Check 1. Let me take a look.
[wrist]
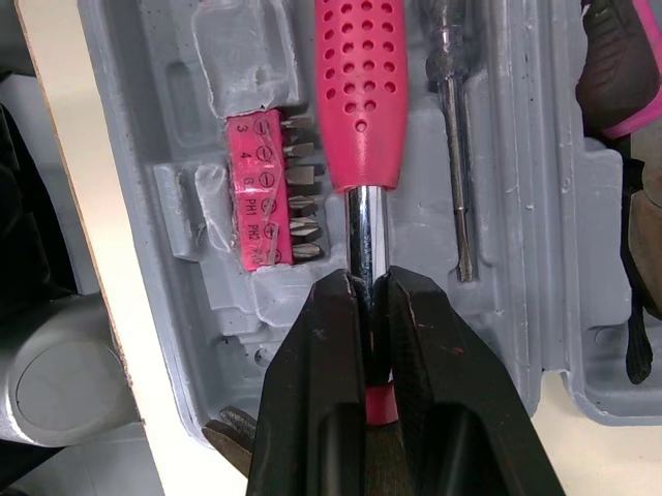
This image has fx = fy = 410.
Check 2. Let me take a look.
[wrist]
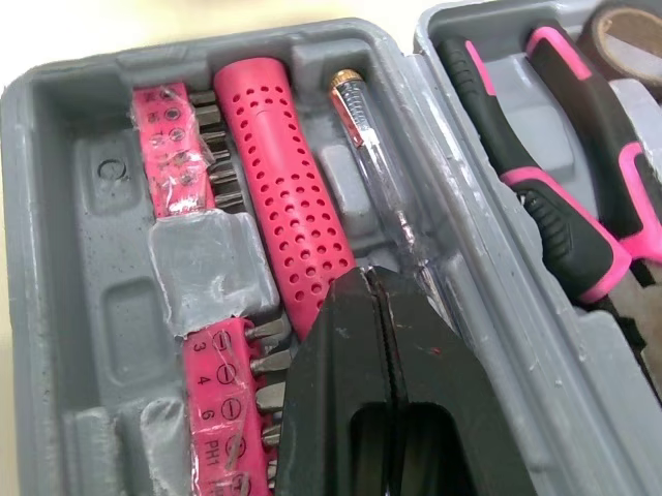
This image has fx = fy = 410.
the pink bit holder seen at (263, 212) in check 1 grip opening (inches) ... 0.7
